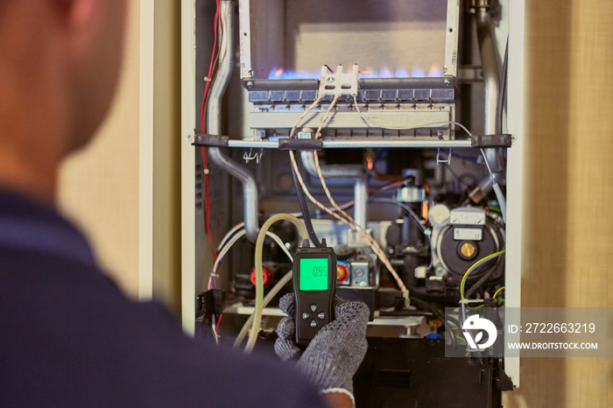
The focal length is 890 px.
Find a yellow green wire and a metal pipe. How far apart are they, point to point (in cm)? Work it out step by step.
Yellow green wire: at (473, 267), depth: about 111.3 cm
Metal pipe: at (489, 77), depth: about 110.3 cm
Offset across the image: about 23.8 cm
Depth offset = 111.3 - 110.3 = 1.0 cm
Total distance = sqrt(offset across the image^2 + depth offset^2) = sqrt(23.8^2 + 1.0^2) = 23.8 cm
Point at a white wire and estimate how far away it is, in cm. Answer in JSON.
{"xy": [345, 217], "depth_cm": 120.0}
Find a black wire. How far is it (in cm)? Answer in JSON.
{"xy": [305, 210], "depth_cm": 109.0}
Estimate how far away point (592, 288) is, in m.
1.160
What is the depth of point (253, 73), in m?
1.101
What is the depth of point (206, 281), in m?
1.140
